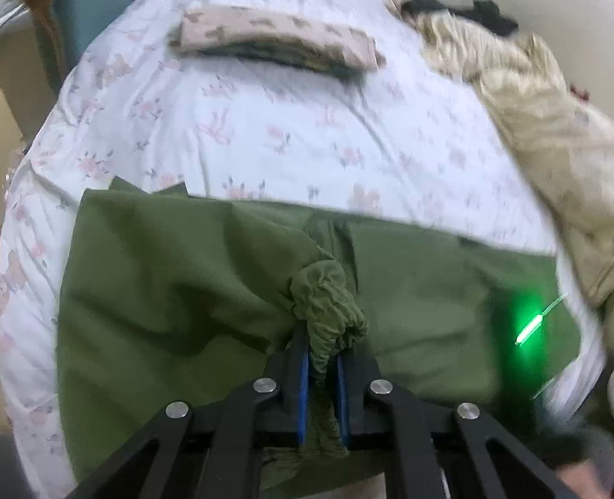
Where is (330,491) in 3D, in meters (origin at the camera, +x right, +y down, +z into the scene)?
(0.018, 0.226, 0.193)

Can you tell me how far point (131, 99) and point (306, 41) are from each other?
0.270 metres

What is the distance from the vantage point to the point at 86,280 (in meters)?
0.142

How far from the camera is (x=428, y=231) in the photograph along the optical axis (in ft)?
1.056

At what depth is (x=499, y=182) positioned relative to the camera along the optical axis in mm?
476

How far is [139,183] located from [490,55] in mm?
971

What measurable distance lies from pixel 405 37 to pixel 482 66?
0.851 feet

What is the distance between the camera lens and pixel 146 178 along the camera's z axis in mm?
268

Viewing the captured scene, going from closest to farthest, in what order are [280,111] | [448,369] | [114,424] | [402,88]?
[114,424]
[448,369]
[280,111]
[402,88]

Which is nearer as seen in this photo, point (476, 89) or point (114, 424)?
point (114, 424)

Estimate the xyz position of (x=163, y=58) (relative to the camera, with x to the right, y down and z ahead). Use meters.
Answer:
(-0.230, -0.301, 0.332)

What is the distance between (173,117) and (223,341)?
296 mm

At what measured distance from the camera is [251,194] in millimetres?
305

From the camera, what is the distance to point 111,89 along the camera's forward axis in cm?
28.7

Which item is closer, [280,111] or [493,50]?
[280,111]

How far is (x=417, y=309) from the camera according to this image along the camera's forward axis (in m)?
0.279

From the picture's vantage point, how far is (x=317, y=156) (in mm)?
358

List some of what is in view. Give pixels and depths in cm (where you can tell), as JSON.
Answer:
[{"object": "folded patterned garment", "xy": [273, 41], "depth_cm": 35.6}, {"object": "floral bed sheet", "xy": [237, 138], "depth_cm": 32.7}, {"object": "crumpled beige blanket", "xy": [564, 147]}, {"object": "green light", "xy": [530, 327]}, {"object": "gathered elastic waistband", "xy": [329, 304]}]
